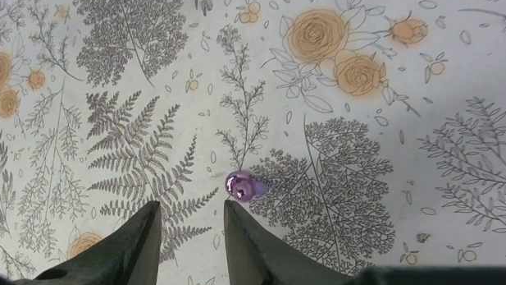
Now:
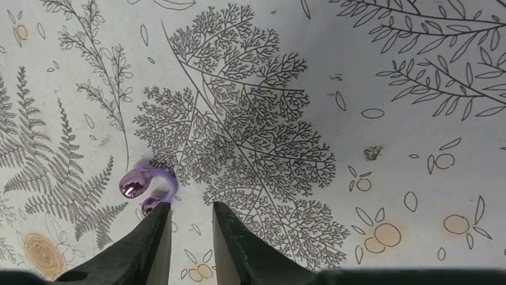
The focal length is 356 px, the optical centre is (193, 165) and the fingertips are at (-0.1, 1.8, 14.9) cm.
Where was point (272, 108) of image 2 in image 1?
[361, 189]
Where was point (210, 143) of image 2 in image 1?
[306, 199]
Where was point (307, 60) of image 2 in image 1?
[394, 166]
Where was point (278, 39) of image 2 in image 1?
[379, 148]
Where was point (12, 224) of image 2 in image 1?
[75, 219]
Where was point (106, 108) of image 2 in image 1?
[233, 152]
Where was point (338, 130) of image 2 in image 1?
[402, 215]
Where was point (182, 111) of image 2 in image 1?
[294, 172]
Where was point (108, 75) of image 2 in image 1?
[247, 132]
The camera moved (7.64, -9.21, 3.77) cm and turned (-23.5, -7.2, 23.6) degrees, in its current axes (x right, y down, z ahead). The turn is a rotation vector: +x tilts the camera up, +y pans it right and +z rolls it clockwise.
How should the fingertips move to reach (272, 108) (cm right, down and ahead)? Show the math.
Match in image 1: (361, 189)
Lens distortion: small
Without the rotation = (361, 189) rotated by (23.5, 7.2, -23.6) degrees = (402, -58)
Parallax in y = -58 - 108 = -166 px
Pixels from centre = -58 - 165 = -223 px
Depth = (focal length * move down - pixels from centre * move ahead) / parallax = (356 * (-9.21) - (-223) * 3.77) / (-166) = (-3278.76 - (-840.71)) / (-166) = -2438.05 / (-166) = 14.7 cm
Right of the camera = (x - centre x) * depth / focal length = (272 - 193) * 14.7 / 356 = 3.3 cm
Down from the camera = (y - centre y) * depth / focal length = (108 - 165) * 14.7 / 356 = -2.4 cm
From the fingertips = (right, down, depth) - fingertips = (3.3, -2.4, 14.7) - (-0.1, 1.8, 14.9) = (3.4, -4.2, -0.2) cm
Between the fingers? no
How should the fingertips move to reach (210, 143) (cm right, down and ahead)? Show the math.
Match in image 1: (306, 199)
Lens distortion: small
Without the rotation = (306, 199) rotated by (23.5, 7.2, -23.6) degrees = (340, -15)
Parallax in y = -15 - 143 = -158 px
Pixels from centre = -15 - 165 = -180 px
Depth = (focal length * move down - pixels from centre * move ahead) / parallax = (356 * (-9.21) - (-180) * 3.77) / (-158) = (-3278.76 - (-678.6)) / (-158) = -2600.16 / (-158) = 16.5 cm
Right of the camera = (x - centre x) * depth / focal length = (210 - 193) * 16.5 / 356 = 0.8 cm
Down from the camera = (y - centre y) * depth / focal length = (143 - 165) * 16.5 / 356 = -1.0 cm
From the fingertips = (right, down, depth) - fingertips = (0.8, -1.0, 16.5) - (-0.1, 1.8, 14.9) = (0.9, -2.8, 1.6) cm
Between the fingers? no
